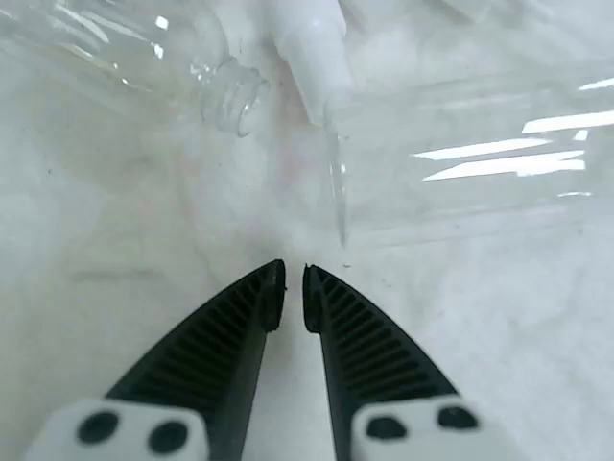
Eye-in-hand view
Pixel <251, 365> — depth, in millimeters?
102 mm
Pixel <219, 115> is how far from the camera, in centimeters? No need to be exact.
15 cm
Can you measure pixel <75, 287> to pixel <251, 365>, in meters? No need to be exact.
0.08 m
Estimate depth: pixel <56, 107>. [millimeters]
155 mm
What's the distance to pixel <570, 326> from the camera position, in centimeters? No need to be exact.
14 cm
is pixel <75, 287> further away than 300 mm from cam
No
